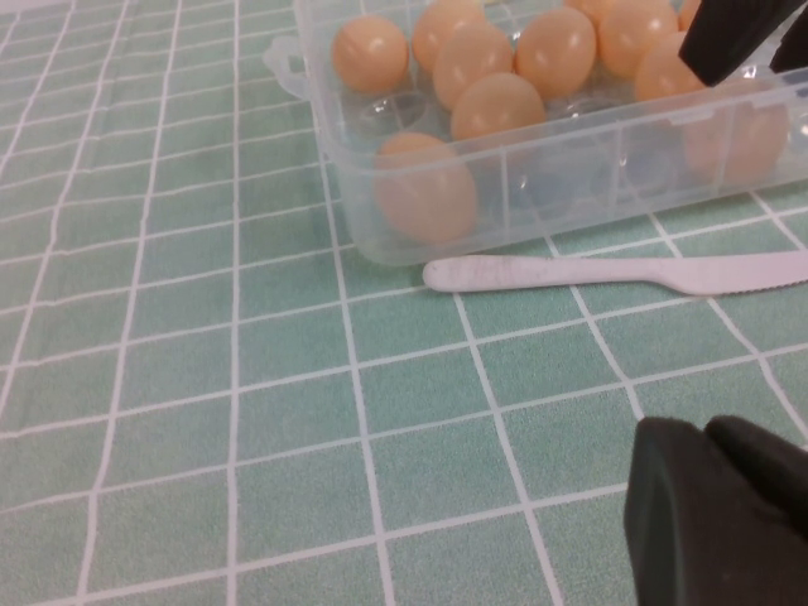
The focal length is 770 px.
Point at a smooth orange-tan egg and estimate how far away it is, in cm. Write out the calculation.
Pixel: (427, 202)
Opposite edges: (374, 188), (475, 188)
Apparent size = 475 - 374 = 101 px
Physical size ≈ 4.0 cm
Depth = focal length * physical size / apparent size = 770 * 4.0 / 101 = 30.5 cm
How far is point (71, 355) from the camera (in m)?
0.326
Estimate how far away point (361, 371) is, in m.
0.293
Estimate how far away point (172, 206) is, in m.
0.400
